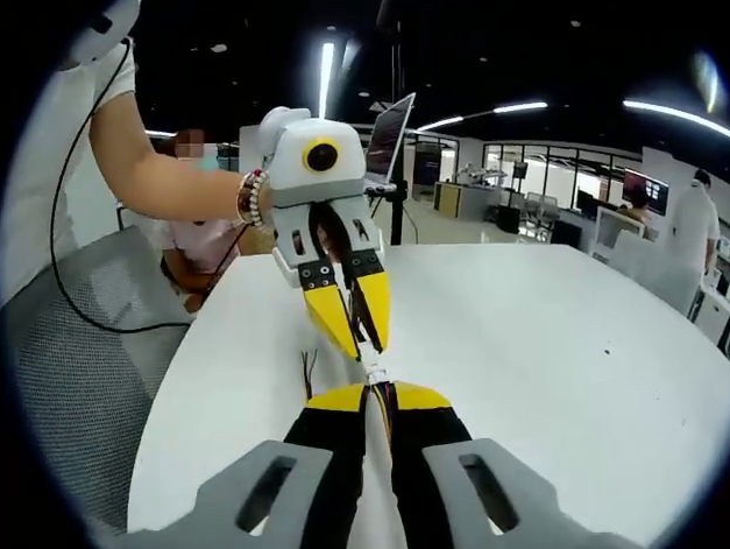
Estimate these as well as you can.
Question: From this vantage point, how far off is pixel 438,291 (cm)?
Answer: 40.6 cm.

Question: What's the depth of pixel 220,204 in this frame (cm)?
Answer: 27.3 cm.

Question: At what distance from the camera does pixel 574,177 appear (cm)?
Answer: 345.4 cm.

